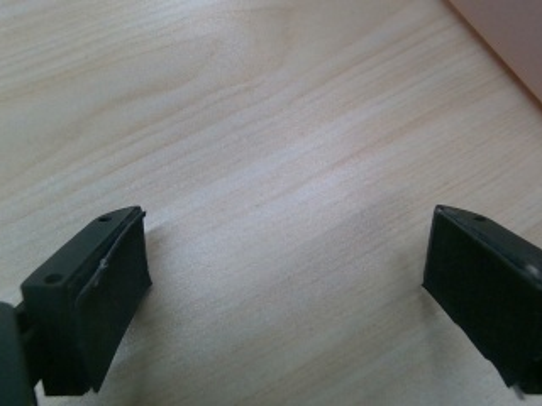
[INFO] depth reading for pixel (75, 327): 6 centimeters
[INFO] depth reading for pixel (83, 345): 6 centimeters
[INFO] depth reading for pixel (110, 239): 7 centimeters
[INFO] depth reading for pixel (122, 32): 13 centimeters
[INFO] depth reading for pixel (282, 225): 11 centimeters
